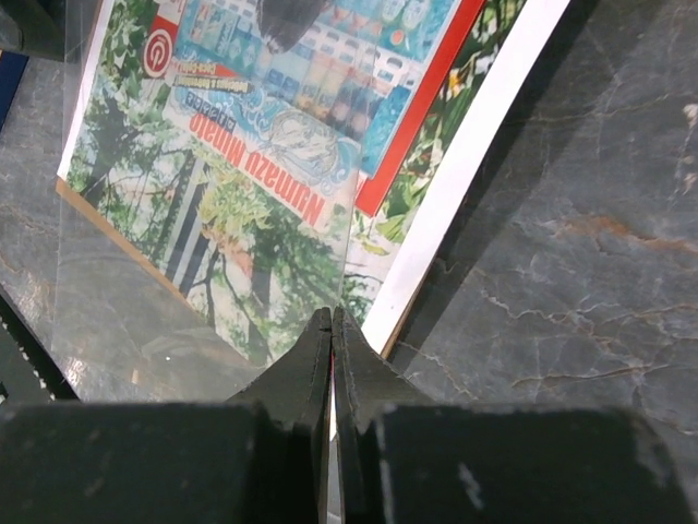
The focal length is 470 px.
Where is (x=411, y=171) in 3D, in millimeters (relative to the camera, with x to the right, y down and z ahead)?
(25, -36, 190)

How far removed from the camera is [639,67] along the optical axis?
181 millimetres

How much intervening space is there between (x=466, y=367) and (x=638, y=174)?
3.97 inches

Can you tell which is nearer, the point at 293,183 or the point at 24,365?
the point at 293,183

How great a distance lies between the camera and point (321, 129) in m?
0.218

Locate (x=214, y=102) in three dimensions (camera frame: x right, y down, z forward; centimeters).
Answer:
(-7.5, -8.9, 26.1)

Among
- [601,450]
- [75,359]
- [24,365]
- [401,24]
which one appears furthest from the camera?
[24,365]

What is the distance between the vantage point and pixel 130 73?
302 mm

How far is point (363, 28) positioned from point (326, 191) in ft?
0.235

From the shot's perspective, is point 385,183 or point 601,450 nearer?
point 601,450

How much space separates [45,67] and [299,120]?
0.968 ft

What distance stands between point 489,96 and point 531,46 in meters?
0.021

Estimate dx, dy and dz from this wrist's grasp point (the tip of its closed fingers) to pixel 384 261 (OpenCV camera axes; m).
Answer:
(0.020, -0.018, 0.052)

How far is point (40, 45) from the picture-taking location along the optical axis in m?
0.352

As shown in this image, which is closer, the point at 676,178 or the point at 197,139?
the point at 676,178

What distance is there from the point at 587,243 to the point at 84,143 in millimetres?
333

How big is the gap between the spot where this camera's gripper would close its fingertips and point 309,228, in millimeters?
81

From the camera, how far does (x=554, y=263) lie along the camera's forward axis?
19.0 centimetres

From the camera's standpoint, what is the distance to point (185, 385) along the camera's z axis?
280 mm

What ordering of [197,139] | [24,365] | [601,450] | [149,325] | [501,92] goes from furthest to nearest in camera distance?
[24,365], [149,325], [197,139], [501,92], [601,450]

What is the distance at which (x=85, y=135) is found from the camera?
335 mm

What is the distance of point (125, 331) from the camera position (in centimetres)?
31.0

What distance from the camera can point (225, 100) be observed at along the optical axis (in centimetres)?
25.6

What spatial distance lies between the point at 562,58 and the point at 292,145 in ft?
0.402

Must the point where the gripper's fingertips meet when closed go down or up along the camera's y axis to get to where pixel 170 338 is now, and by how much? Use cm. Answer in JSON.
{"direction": "down", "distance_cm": 3.0}

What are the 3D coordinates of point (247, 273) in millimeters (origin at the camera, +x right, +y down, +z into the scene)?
(-54, 6, 247)

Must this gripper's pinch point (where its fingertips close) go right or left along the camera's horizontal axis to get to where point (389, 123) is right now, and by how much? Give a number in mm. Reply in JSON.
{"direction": "right", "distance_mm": 22}
